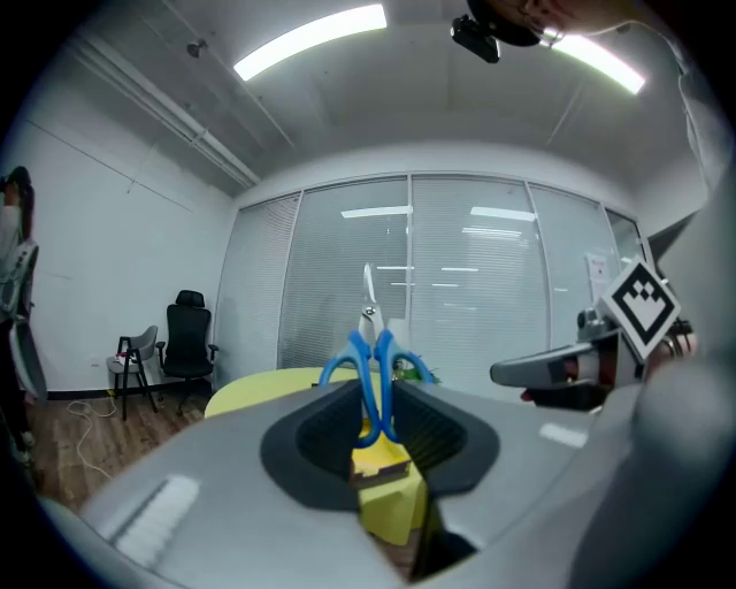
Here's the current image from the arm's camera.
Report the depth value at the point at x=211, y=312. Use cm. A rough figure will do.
167cm
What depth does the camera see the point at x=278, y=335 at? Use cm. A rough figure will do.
141cm
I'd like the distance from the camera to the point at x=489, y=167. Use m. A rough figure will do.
1.22m
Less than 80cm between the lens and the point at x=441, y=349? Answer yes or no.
no
